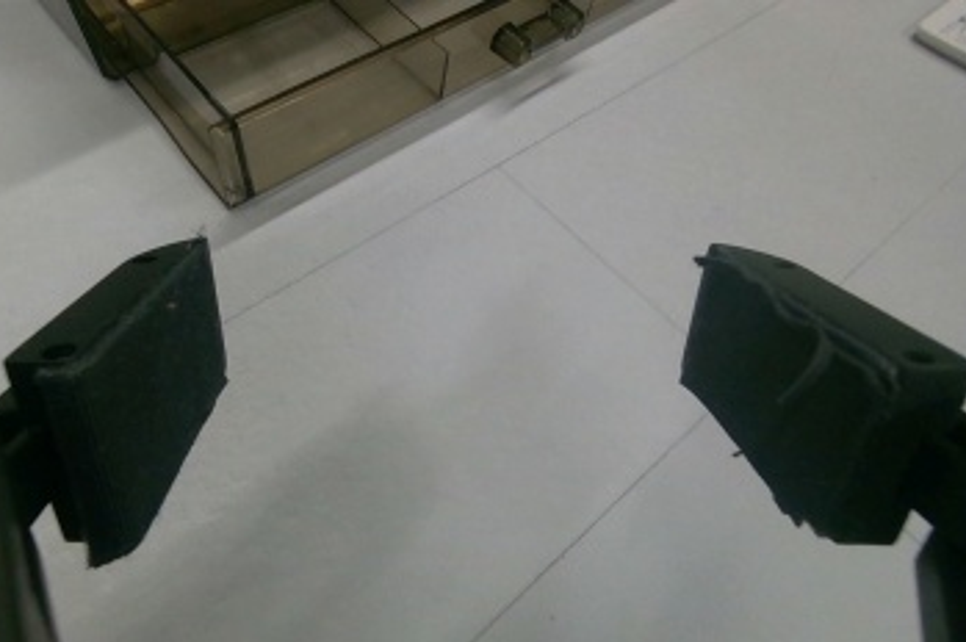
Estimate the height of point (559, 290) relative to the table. About 0 mm.
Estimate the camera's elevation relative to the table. About 133 mm.
